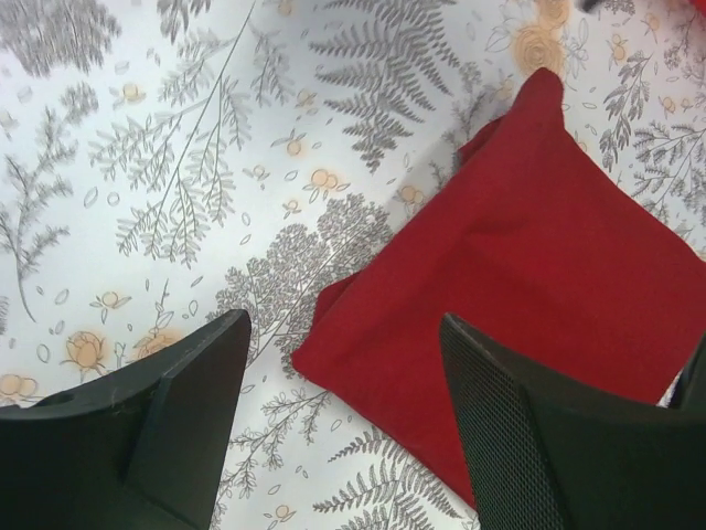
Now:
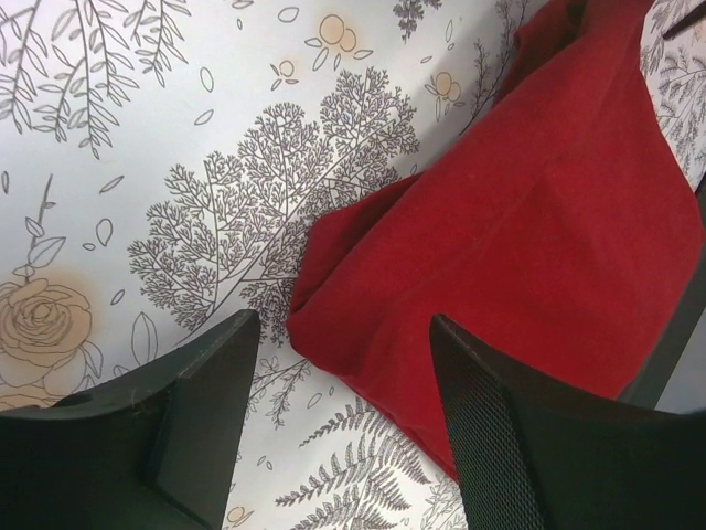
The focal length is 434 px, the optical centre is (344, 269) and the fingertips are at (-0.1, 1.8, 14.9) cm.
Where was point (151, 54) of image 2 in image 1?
[216, 211]
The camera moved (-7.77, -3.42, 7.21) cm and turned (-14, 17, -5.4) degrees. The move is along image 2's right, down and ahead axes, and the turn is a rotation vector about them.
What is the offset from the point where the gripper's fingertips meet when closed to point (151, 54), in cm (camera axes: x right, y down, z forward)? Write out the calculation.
Same point in image 1: (216, 211)
Lens distortion: small
Corrected for the turn = (216, 211) rotated by (14, -17, 5.4) degrees = (53, 56)
Parallax in x = 53 - 151 = -98 px
Pixels from centre = 53 - 344 = -291 px
Depth = (focal length · move right - pixels from centre · move ahead) / parallax = (434 · (-7.77) - (-291) · 7.21) / (-98) = (-3372.18 - (-2098.11)) / (-98) = -1274.07 / (-98) = 13.0 cm
Right of the camera = (x - centre x) · depth / focal length = (151 - 344) · 13.0 / 434 = -5.8 cm
Down from the camera = (y - centre y) · depth / focal length = (54 - 269) · 13.0 / 434 = -6.4 cm
Offset = (right, down, depth) - fingertips = (-5.8, -6.4, 13.0) - (-0.1, 1.8, 14.9) = (-5.7, -8.2, -1.9) cm
Between the fingers? no
